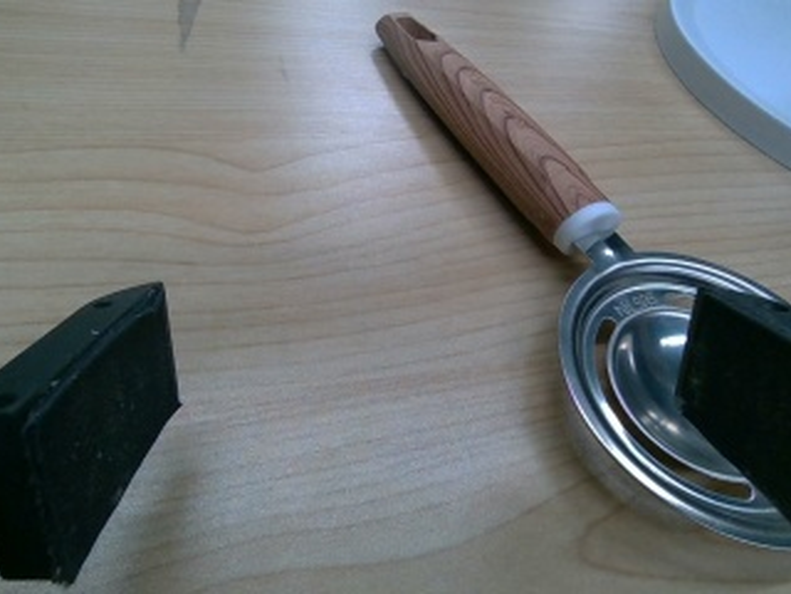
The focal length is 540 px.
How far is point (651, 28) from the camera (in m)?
0.257
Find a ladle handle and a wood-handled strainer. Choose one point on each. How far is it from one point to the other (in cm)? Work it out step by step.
Ladle handle: pixel (522, 157), depth ≈ 15.3 cm
Wood-handled strainer: pixel (631, 298), depth ≈ 13.6 cm
Offset across the image ≈ 4.6 cm
Depth offset = 15.3 - 13.6 = 1.7 cm
Straight-line distance = sqrt(offset across the image^2 + depth offset^2) = sqrt(4.6^2 + 1.7^2) = 4.9 cm
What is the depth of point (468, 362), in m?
0.131
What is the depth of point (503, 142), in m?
0.157
